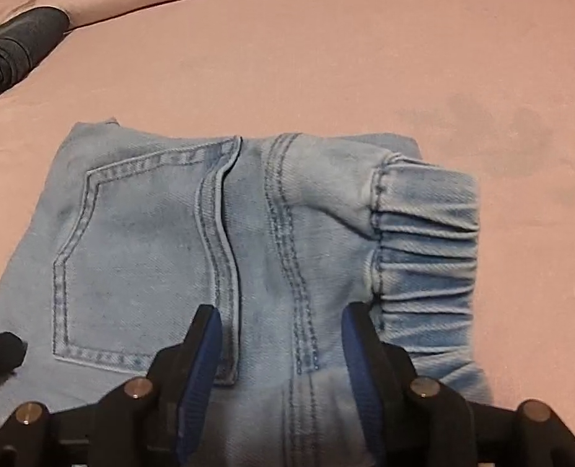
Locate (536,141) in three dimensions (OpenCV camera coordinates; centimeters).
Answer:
(15.9, -5.7, 20.0)

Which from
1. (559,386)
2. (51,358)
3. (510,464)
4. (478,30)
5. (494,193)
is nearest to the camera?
(510,464)

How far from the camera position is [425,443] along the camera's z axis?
62 millimetres

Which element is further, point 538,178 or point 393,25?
point 393,25

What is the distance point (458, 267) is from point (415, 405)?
55 millimetres

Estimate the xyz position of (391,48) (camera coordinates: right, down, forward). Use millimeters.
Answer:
(94, -166, 305)

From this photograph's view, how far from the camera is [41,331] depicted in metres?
0.154

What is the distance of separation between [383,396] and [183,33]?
0.464 meters

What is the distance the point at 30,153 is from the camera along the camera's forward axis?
29.0cm

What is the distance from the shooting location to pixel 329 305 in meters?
0.124

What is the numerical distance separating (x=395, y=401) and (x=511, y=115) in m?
0.229

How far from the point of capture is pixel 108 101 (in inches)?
12.68

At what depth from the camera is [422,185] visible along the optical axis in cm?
11.7

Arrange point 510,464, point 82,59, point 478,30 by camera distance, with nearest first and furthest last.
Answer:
point 510,464
point 478,30
point 82,59

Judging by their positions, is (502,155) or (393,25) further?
(393,25)

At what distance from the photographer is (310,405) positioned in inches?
3.86

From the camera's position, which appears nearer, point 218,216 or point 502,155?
point 218,216

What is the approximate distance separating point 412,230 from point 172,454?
92mm

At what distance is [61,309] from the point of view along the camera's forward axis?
0.157 meters

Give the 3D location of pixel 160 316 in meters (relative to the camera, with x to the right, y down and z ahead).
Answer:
(-0.050, 0.033, 0.143)

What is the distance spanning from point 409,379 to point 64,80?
19.61 inches

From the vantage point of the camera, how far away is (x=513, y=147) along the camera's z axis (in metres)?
0.201
